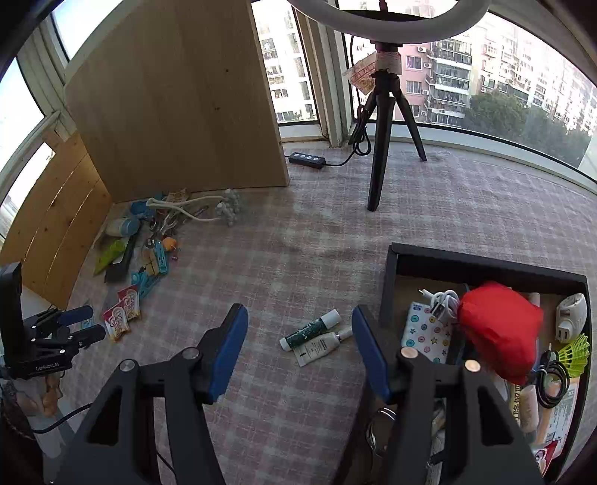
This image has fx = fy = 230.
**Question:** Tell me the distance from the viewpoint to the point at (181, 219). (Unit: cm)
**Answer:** 38.0 cm

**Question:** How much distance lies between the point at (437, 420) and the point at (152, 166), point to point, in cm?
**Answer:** 59.6 cm

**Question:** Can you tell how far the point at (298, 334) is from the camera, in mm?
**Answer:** 232 mm

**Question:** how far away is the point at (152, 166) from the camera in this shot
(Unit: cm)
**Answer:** 37.8 cm

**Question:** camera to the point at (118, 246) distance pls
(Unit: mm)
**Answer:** 349 mm

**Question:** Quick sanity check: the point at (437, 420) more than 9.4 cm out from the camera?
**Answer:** yep

